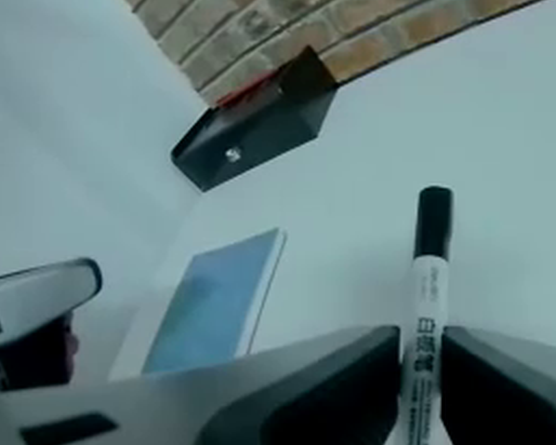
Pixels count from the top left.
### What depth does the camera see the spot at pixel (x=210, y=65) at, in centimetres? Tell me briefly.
Its depth is about 55.5 cm.

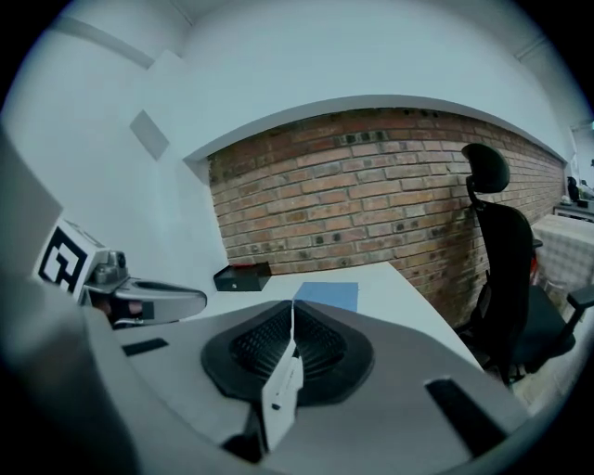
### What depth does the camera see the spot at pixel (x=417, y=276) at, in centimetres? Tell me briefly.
Its depth is about 55.3 cm.

